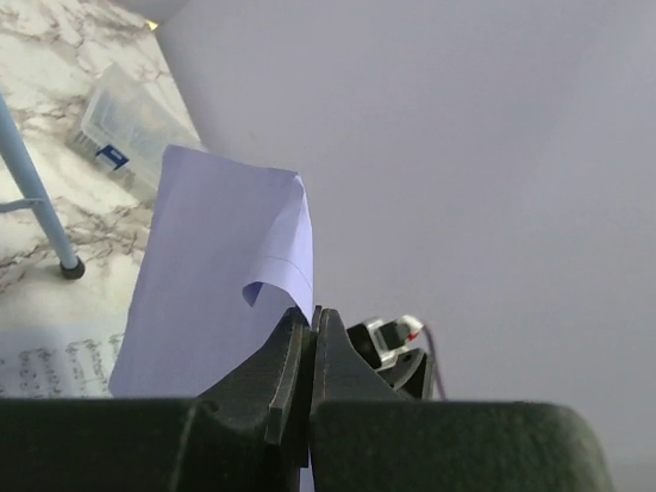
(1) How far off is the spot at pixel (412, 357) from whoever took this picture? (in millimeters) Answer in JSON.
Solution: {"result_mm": 316}
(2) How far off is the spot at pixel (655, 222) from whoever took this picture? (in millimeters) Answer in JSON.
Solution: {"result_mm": 568}
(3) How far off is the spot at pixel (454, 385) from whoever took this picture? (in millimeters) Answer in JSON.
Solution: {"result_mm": 682}
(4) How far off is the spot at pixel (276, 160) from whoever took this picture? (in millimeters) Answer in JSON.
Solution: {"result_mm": 761}
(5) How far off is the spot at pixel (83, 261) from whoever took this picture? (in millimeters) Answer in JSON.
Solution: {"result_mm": 460}
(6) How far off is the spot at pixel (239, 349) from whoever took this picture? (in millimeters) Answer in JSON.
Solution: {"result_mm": 167}
